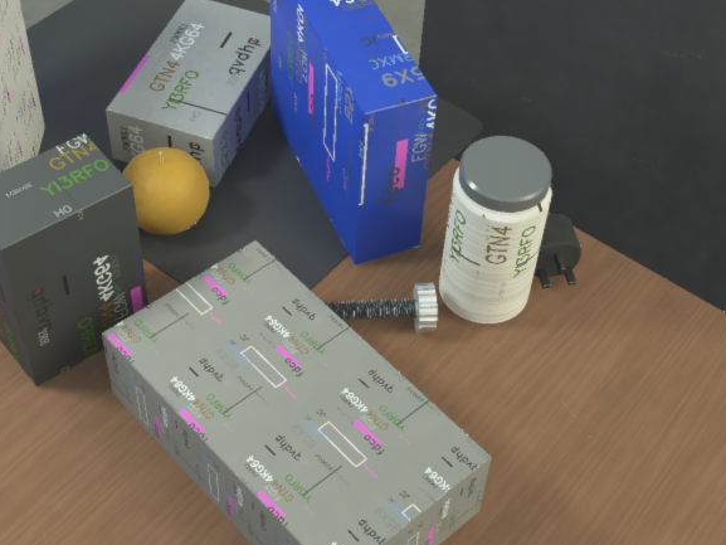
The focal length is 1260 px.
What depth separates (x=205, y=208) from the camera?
1029mm

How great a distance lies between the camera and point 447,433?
2.763ft

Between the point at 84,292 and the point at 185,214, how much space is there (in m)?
0.129

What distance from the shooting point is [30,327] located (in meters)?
0.894

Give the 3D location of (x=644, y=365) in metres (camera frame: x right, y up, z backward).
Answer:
(0.220, -0.073, -0.980)

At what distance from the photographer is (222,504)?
87.1cm

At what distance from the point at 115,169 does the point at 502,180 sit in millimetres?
271

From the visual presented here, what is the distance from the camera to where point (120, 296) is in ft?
3.075

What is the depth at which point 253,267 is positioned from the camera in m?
0.927

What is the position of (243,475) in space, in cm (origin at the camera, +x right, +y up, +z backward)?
(-7.6, -13.0, -81.6)

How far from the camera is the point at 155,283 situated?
101.1 centimetres

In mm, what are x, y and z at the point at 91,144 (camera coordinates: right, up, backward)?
(-189, 90, -889)

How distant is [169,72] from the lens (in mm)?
1083

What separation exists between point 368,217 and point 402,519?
276mm

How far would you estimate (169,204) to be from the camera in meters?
0.996

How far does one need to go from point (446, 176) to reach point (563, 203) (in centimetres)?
54.0

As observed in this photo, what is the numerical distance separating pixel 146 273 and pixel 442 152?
0.932 ft

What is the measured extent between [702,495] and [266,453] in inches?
12.67
